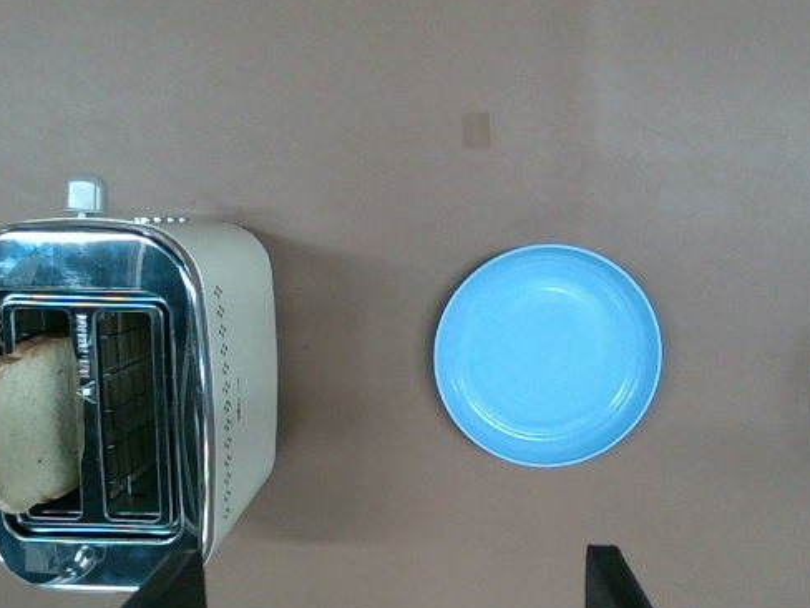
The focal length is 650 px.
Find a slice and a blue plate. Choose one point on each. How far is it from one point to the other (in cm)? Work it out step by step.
Slice: at (20, 407), depth ≈ 38.6 cm
Blue plate: at (546, 341), depth ≈ 57.5 cm
Gap in the image plane ≈ 35.1 cm
Depth gap = 57.5 − 38.6 = 18.9 cm
Total distance = √(gap in the image plane² + depth gap²) = √(35.1² + 18.9²) = 39.9 cm
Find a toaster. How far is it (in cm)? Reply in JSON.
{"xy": [160, 299], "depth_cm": 39.5}
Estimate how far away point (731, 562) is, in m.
0.612
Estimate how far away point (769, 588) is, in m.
0.616
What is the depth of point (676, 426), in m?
0.592
